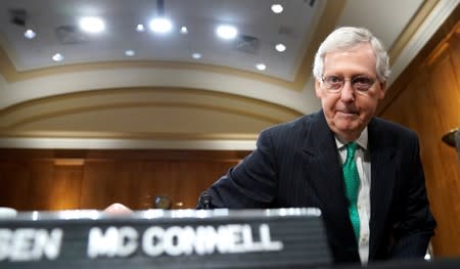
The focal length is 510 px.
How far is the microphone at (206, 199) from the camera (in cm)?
128.6
